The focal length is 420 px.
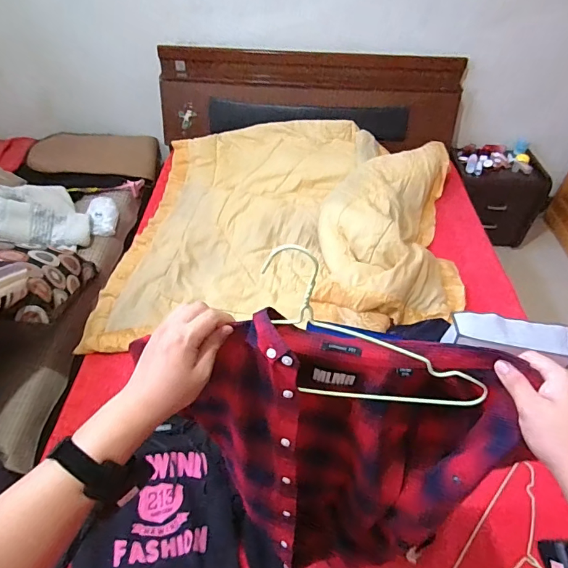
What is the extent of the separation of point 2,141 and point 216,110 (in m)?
1.25

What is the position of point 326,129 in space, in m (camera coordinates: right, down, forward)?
(0.220, -0.806, 2.187)

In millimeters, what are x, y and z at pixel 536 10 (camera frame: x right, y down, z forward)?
(1263, -1371, 2101)

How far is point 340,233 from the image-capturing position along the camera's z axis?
5.288 ft

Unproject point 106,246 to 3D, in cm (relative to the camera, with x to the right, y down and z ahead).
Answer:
(-79.0, -16.6, 186.8)

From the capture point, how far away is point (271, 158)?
2.08m

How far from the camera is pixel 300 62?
2.25 metres

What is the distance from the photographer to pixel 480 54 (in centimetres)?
228.1

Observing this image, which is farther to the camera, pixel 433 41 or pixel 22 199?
pixel 433 41

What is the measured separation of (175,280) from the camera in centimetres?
154.8

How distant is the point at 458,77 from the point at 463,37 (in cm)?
26.1

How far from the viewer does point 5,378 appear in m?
1.28

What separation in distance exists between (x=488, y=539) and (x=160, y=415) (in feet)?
3.16

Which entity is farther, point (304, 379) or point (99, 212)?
point (99, 212)

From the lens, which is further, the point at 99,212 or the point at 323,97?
the point at 323,97

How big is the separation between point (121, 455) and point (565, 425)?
42.5 cm

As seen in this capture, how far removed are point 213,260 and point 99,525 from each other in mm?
925

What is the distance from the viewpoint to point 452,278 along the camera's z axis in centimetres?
161.4

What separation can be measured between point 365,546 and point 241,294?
0.93 metres

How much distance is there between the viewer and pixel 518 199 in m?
2.22

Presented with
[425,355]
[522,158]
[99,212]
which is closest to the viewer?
[425,355]

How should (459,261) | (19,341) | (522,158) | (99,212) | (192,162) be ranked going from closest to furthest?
(19,341), (459,261), (99,212), (192,162), (522,158)

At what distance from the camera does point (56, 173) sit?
7.496 feet
